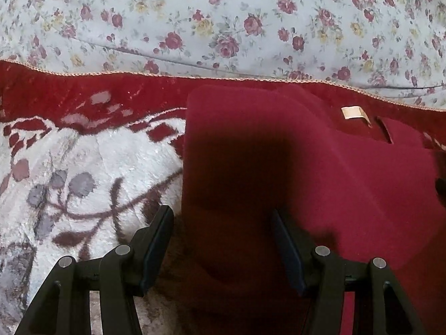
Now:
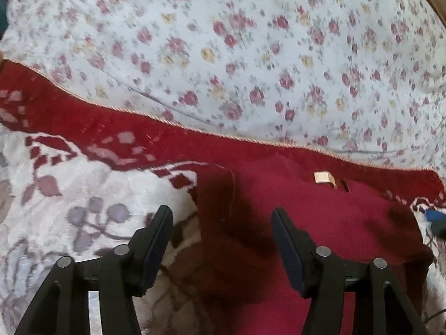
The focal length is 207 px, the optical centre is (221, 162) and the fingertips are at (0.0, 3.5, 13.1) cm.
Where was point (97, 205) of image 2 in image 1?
[59, 180]
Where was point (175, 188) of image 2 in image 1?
[154, 141]
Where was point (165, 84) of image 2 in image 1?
[142, 32]
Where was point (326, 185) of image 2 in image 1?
[356, 126]
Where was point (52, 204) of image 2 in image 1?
[21, 189]
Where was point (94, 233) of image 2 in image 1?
[55, 215]
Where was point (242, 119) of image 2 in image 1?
[240, 55]
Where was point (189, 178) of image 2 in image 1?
[172, 126]
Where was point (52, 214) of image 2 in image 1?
[19, 200]
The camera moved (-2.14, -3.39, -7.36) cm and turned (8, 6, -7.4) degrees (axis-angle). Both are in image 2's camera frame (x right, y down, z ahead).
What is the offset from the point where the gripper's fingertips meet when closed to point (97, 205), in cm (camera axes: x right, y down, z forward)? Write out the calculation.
In image 1: (59, 180)
Lens distortion: too large to triangulate
Depth ≈ 19.9 cm
Right of the camera ≈ -14.0 cm
Down from the camera ≈ 4.9 cm
From the fingertips = (right, down, depth) − fingertips = (-14.0, 4.9, 19.9) − (0.0, 3.5, 13.1) = (-14.0, 1.4, 6.8) cm
Between the fingers? no
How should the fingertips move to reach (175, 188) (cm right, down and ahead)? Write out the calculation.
In image 1: (154, 141)
Lens distortion: small
Without the rotation = (154, 141) rotated by (-8, -6, 7.4) degrees = (131, 160)
Parallax in x = 131 − 175 = -44 px
Pixels from centre = 131 − 221 = -90 px
Depth = (focal length × move right − pixels from centre × move ahead) ÷ parallax = (207 × (-2.14) − (-90) × (-7.36)) ÷ (-44) = (-442.98 − 662.4) ÷ (-44) = -1105.38 ÷ (-44) = 25.1 cm
Right of the camera = (x − centre x) × depth ÷ focal length = (175 − 221) × 25.1 ÷ 207 = -5.6 cm
Down from the camera = (y − centre y) × depth ÷ focal length = (188 − 162) × 25.1 ÷ 207 = 3.2 cm
From the fingertips = (right, down, depth) − fingertips = (-5.6, 3.2, 25.1) − (0.0, 3.5, 13.1) = (-5.6, -0.3, 12.0) cm
Between the fingers? no
